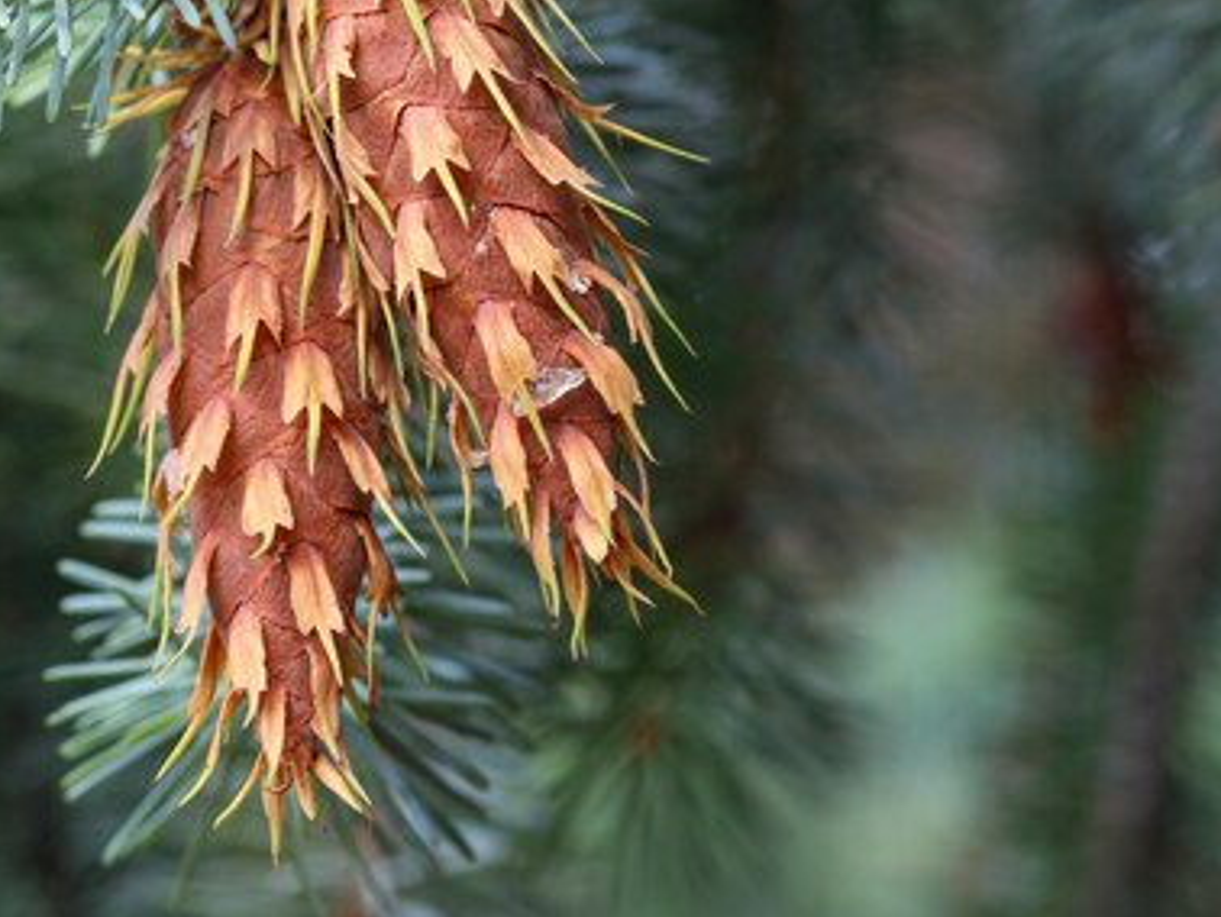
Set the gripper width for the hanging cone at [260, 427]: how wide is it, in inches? 1.0 inches or so.
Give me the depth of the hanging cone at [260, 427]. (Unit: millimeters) Somewhere near 313 millimeters.
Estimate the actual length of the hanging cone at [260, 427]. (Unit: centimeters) 7.2 centimeters, roughly.
